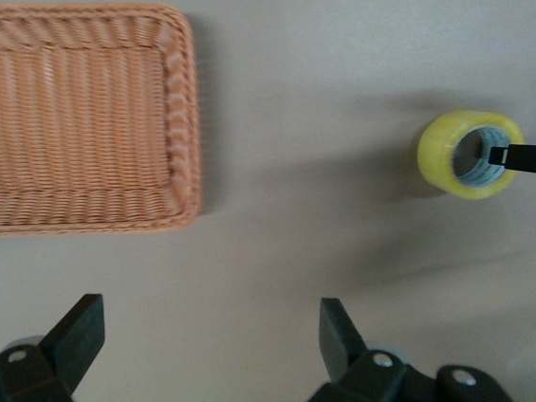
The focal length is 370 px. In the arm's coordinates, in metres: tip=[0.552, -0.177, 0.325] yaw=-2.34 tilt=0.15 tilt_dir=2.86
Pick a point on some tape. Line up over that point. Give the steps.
Tape: pixel (441, 151)
Going straight down, the gripper lands at: (209, 173)
Error right in the picture ~ 0.281 m
Error up in the picture ~ 0.027 m
Picture right, in the arm's axes = (cos(yaw), sin(yaw)) = (cos(-2.34), sin(-2.34)) = (-0.696, -0.718)
Picture up, in the arm's axes = (-sin(yaw), cos(yaw)) = (0.718, -0.696)
Move = error right * picture right + error up * picture up = 0.281 * (-0.696, -0.718) + 0.027 * (0.718, -0.696) = (-0.176, -0.221) m
Goal = tip + move = (0.552, -0.177) + (-0.176, -0.221) = (0.376, -0.398) m
Distance to move = sqrt((-0.176)**2 + (-0.221)**2) = 0.283 m
Lined up already (within 0.02 m)? 0.283 >= 0.02, so no
